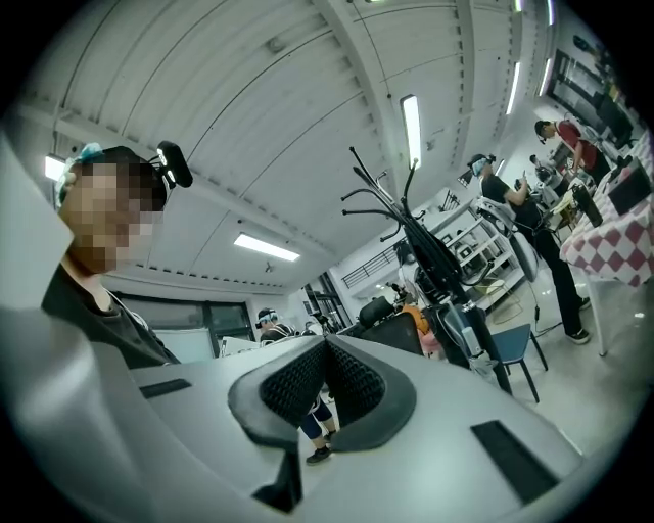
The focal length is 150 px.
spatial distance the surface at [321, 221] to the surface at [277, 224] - 0.86 meters
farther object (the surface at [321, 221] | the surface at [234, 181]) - the surface at [321, 221]
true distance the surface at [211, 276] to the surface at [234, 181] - 2.00 meters
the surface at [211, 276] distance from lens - 2.54 meters
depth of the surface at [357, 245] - 4.19 meters
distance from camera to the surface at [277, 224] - 2.17 meters
